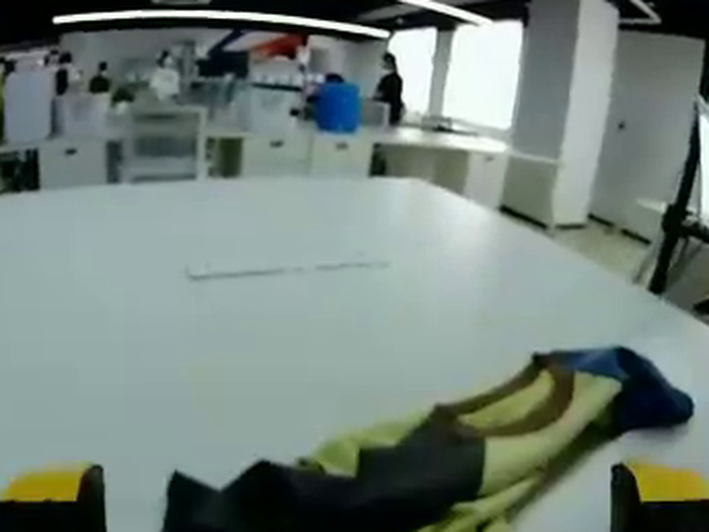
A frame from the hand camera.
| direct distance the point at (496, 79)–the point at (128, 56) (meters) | 5.46 |
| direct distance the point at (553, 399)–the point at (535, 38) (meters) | 4.82 |
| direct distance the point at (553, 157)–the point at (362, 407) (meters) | 4.33 |
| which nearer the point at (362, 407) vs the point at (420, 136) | point at (362, 407) |
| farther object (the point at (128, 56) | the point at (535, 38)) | point at (128, 56) |
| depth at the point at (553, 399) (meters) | 0.31 |
